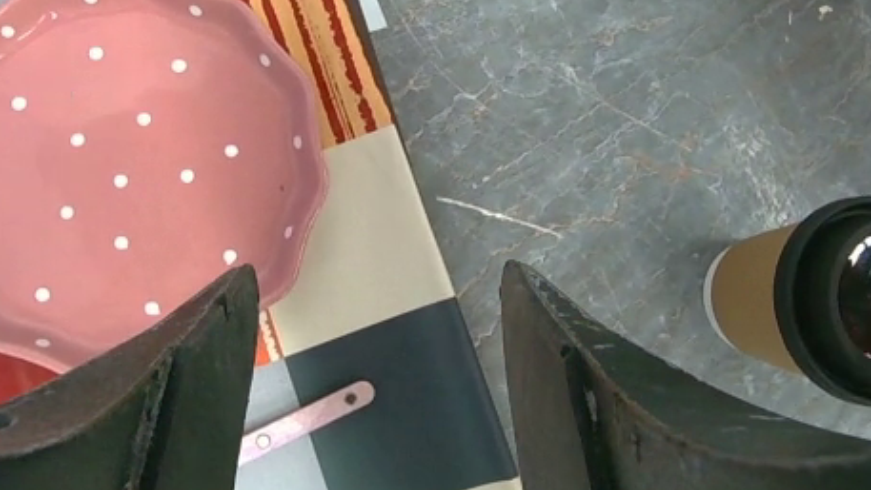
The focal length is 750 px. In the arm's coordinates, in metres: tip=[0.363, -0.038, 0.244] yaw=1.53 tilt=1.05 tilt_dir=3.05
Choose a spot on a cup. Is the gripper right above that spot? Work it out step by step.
Cup: at (856, 298)
Spot straight below the gripper: (348, 300)
Gap right in the image ≈ 0.203 m
Gap up in the image ≈ -0.002 m
Image right, in the arm's axes = (cos(yaw), sin(yaw)) = (cos(1.53), sin(1.53)) = (0.041, 0.999)
Image up, in the arm's axes = (-sin(yaw), cos(yaw)) = (-0.999, 0.041)
Move = gap right × image right + gap up × image up = 0.203 × (0.041, 0.999) + (-0.002) × (-0.999, 0.041) = (0.010, 0.203) m
Target = tip + move = (0.363, -0.038) + (0.010, 0.203) = (0.373, 0.165) m
Length of the move = √(0.010² + 0.203²) = 0.203 m
Lined up (within 0.02 m)? 0.203 ≥ 0.02, so no
